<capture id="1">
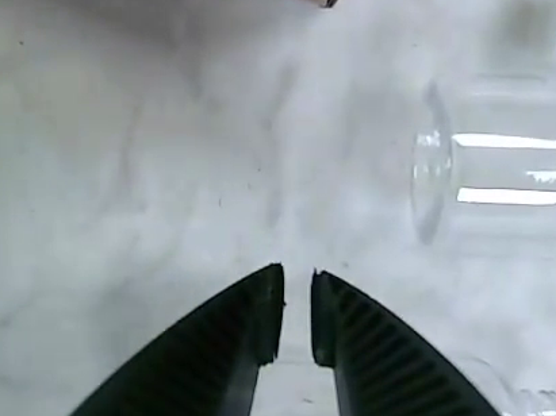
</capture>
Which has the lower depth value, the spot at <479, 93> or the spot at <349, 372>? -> In the comparison between the spot at <479, 93> and the spot at <349, 372>, the closer to the camera is the spot at <349, 372>.
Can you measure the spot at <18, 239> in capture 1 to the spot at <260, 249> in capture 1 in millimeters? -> The vector from the spot at <18, 239> in capture 1 to the spot at <260, 249> in capture 1 has a length of 66 mm.
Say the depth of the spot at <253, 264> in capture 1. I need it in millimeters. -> Relative to the camera, the spot at <253, 264> in capture 1 sits at a depth of 171 mm.
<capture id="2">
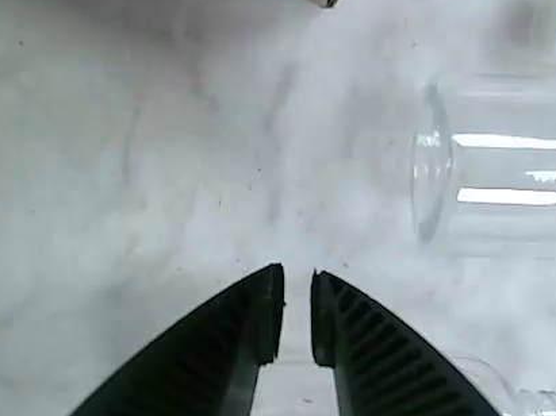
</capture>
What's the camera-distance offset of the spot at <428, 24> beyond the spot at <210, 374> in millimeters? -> Seen from the camera, the spot at <428, 24> lies further off than the spot at <210, 374> by about 57 mm.
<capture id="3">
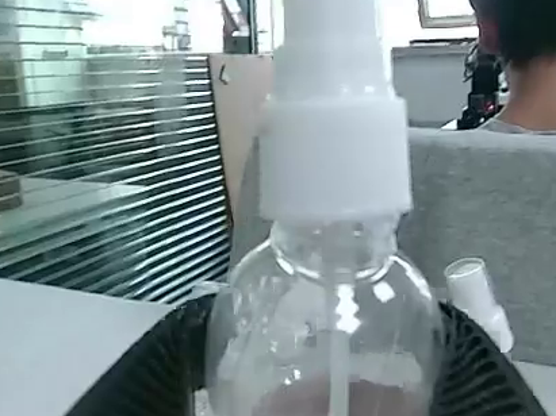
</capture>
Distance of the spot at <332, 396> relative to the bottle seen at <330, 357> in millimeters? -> Straight-line distance, the bottle seen at <330, 357> to the spot at <332, 396>: 7 mm.
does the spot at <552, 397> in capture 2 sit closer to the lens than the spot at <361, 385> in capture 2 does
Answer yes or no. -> No
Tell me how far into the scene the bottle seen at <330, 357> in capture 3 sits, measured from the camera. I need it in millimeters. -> The estimated depth of the bottle seen at <330, 357> in capture 3 from the camera is 104 mm.
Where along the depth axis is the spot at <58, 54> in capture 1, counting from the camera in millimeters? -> The estimated depth of the spot at <58, 54> in capture 1 from the camera is 169 mm.
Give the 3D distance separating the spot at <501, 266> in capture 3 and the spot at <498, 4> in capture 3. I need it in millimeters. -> A straight line from the spot at <501, 266> in capture 3 to the spot at <498, 4> in capture 3 would be 217 mm long.
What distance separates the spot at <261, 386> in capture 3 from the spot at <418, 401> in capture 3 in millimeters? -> Straight-line distance, the spot at <261, 386> in capture 3 to the spot at <418, 401> in capture 3: 28 mm.
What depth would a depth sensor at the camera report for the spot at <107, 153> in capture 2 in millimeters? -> The spot at <107, 153> in capture 2 is at a depth of 171 mm.
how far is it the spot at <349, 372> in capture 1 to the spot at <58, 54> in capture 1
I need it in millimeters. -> The real-world distance between the spot at <349, 372> in capture 1 and the spot at <58, 54> in capture 1 is approximately 117 mm.
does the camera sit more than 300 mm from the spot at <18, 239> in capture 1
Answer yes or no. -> No
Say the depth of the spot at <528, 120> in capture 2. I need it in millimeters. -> Seen from the camera, the spot at <528, 120> in capture 2 lies at a depth of 161 mm.
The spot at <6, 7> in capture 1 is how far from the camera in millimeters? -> Measured from the camera, the spot at <6, 7> in capture 1 is 168 mm away.
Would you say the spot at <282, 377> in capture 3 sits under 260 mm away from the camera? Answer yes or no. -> Yes
